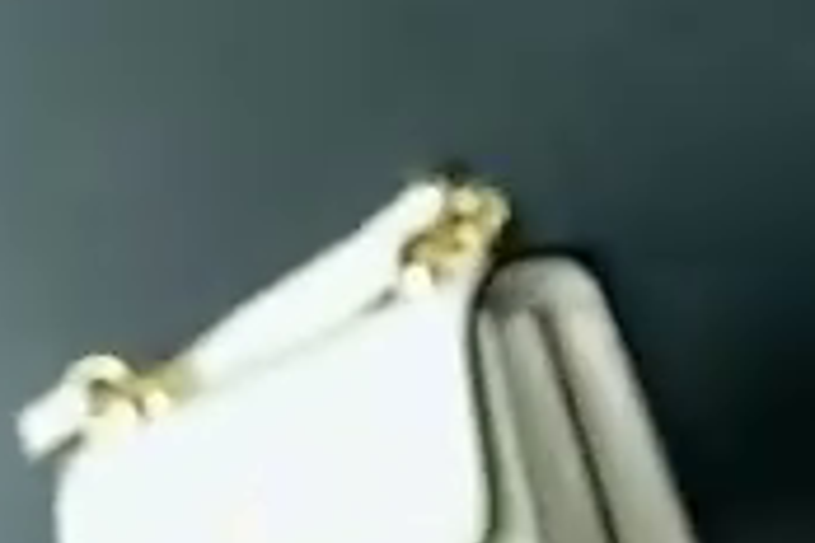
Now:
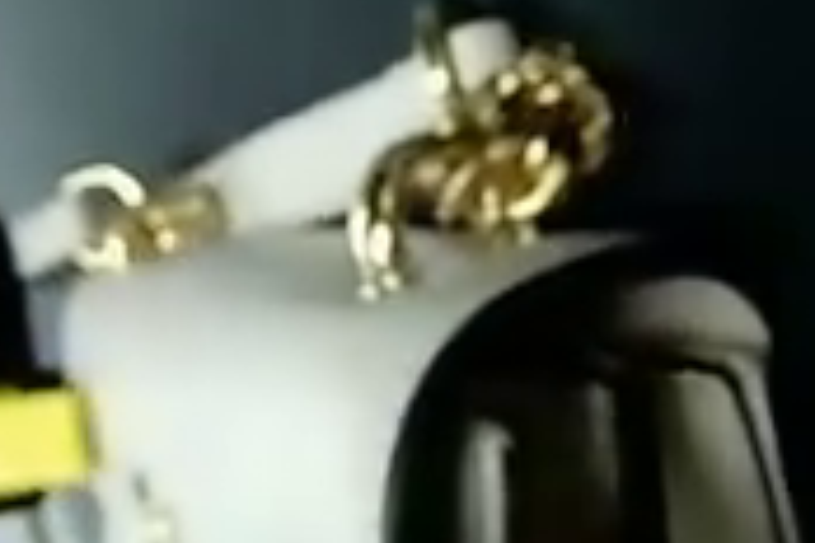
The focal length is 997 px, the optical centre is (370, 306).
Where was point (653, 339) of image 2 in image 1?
[554, 311]
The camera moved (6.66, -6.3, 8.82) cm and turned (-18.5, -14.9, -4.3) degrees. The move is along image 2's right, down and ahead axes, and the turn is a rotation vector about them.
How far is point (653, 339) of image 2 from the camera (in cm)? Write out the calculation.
In image 1: (554, 311)
Lens distortion: small
With the camera's turn undone = (554, 311) rotated by (18.5, 14.9, 4.3) degrees = (875, -12)
Parallax in y = -12 - 339 = -351 px
Pixels from centre = -12 - 306 = -318 px
Depth = (focal length · move down - pixels from centre · move ahead) / parallax = (997 · (-6.3) - (-318) · 8.82) / (-351) = (-6281.1 - (-2804.76)) / (-351) = -3476.34 / (-351) = 9.9 cm
